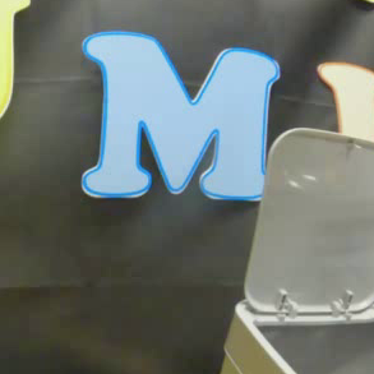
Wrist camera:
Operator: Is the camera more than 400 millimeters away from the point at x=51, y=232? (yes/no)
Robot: Yes.
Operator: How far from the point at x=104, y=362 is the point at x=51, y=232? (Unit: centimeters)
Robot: 30.7
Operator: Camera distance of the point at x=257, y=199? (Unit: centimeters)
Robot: 80.8
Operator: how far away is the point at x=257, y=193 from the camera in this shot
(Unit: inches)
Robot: 31.8
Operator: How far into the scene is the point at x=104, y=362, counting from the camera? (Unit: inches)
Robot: 28.1
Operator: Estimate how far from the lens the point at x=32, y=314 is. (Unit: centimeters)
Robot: 65.8
